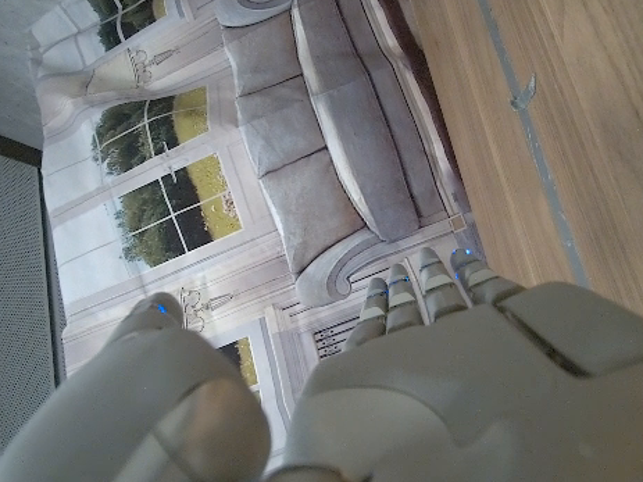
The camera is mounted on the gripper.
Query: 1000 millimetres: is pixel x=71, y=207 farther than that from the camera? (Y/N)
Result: N
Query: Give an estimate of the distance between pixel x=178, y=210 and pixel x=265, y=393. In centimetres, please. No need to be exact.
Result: 38
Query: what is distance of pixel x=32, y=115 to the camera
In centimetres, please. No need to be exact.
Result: 134
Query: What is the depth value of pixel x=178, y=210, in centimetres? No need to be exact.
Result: 67
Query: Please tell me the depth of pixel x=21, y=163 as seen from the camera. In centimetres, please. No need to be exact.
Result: 145
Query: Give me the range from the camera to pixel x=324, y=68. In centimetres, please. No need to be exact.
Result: 65
